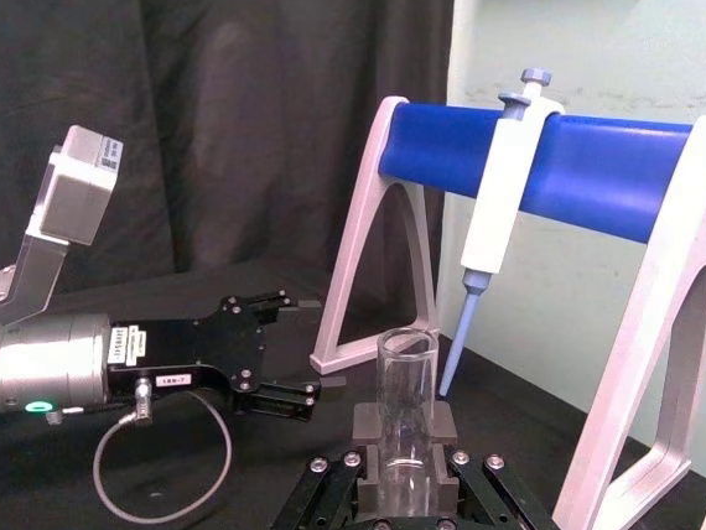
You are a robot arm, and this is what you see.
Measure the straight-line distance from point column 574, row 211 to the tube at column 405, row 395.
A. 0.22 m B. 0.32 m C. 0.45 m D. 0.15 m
A
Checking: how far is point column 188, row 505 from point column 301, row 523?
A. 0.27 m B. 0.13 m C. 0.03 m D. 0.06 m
A
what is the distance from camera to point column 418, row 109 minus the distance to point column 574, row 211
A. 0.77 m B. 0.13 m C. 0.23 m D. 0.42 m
B
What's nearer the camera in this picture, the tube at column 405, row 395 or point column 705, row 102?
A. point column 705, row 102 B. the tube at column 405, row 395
B
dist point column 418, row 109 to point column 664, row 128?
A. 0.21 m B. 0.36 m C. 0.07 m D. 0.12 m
A
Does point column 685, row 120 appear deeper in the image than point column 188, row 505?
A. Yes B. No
A
